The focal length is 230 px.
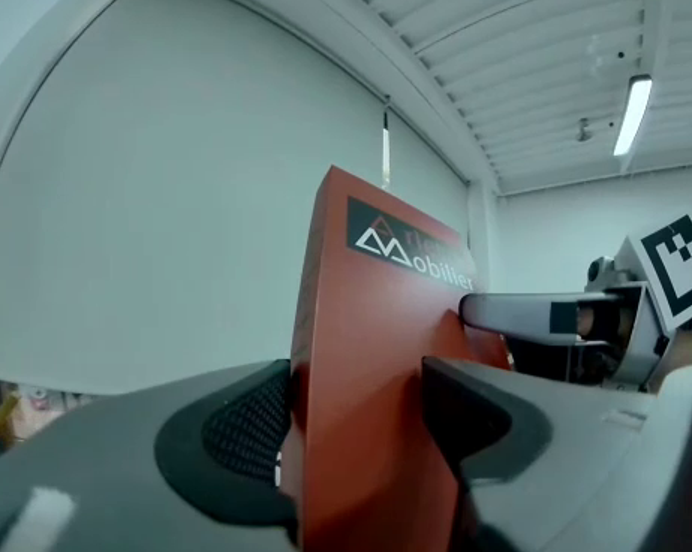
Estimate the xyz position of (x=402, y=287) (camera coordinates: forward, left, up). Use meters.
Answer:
(0.118, -0.030, -0.007)

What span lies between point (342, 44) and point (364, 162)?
2.662 ft

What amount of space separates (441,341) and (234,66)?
3.971ft

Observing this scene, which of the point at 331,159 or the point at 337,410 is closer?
the point at 337,410

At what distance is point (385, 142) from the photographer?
4.499 ft

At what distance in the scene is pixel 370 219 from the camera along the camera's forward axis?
0.128 meters

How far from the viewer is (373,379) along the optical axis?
94 millimetres

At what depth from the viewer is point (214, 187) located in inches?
27.46

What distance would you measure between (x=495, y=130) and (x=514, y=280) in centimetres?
221.7

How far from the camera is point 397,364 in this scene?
0.102m

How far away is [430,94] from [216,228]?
72.04 inches

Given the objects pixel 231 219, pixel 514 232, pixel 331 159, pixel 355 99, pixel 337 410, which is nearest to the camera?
pixel 337 410

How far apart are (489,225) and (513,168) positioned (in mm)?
1068

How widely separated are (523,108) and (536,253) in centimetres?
215.5

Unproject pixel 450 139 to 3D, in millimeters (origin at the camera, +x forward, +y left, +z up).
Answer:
(1850, -1028, 1338)

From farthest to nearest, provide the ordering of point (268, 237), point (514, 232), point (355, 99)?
1. point (514, 232)
2. point (355, 99)
3. point (268, 237)

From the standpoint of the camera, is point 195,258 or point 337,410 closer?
point 337,410

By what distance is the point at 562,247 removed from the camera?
96.91 inches

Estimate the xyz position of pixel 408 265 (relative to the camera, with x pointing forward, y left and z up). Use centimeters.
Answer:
(12.5, -3.5, 0.6)

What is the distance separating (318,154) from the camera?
0.995 meters

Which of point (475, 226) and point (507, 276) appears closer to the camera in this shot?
point (475, 226)

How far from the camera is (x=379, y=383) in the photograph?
9.4 cm

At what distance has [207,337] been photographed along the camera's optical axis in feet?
2.265
